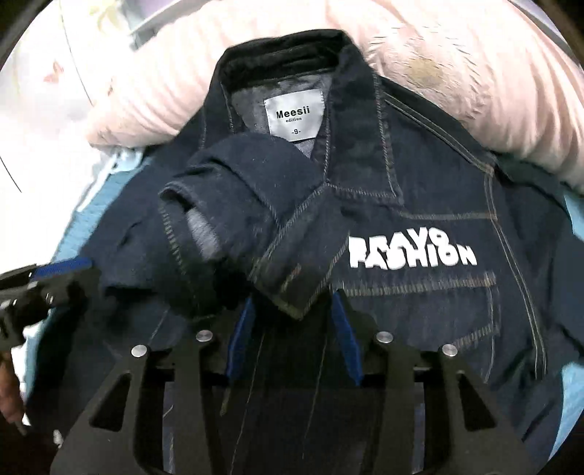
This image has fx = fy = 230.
### whats closer to the camera the collar @ (288,54) or the white label @ (295,117)
the collar

### Taking pixel (355,320) as the closer one, how much farther is pixel (377,89)? Roughly is fine.
0.07 m

### Please report the distance between the lens and pixel (265,72). Roughly is fine.
0.16 m

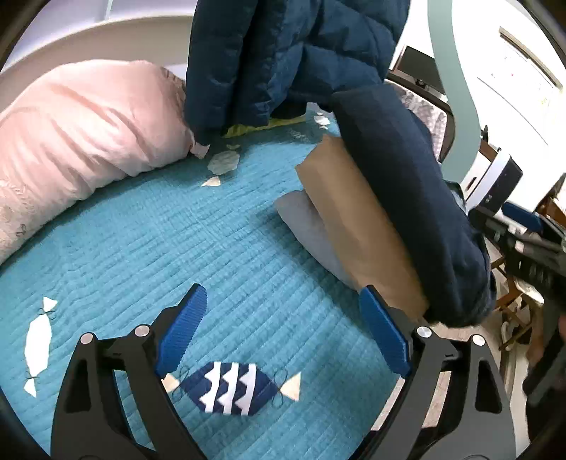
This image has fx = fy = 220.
### whats closer to the camera the teal quilt @ (177,241) or pixel (296,352)
pixel (296,352)

### Taking the folded dark navy garment @ (414,198) as the closer one, how much farther is pixel (298,250)? Roughly is fine.
0.15 m

### Please report the distance between the lens and the blue puffer jacket @ (283,53). Roughly is fine.
0.25 m

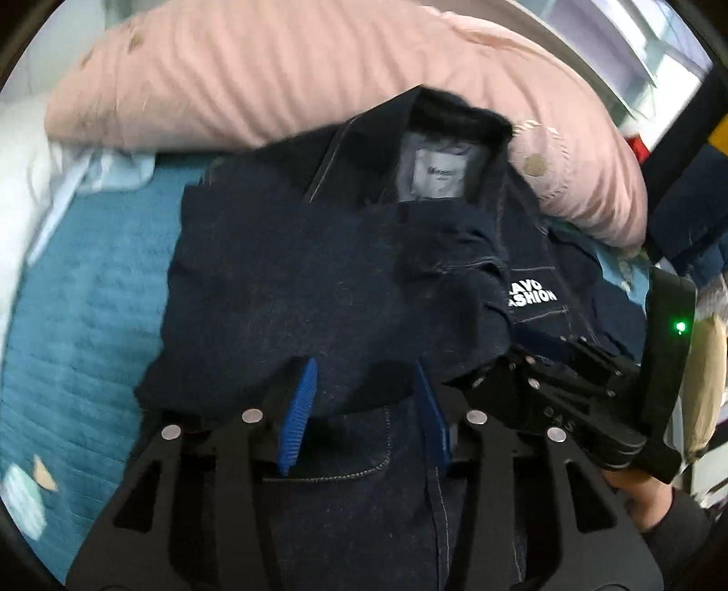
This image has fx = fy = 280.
### whats closer to the camera pixel (574,294) or the pink pillow @ (296,77)
the pink pillow @ (296,77)

### Taking pixel (169,221) as the closer one, how much farther is pixel (437,161)? Roughly is fine.
0.04 m

### Please report the distance between the lens and pixel (393,194). Roughly is fine.
0.25 m

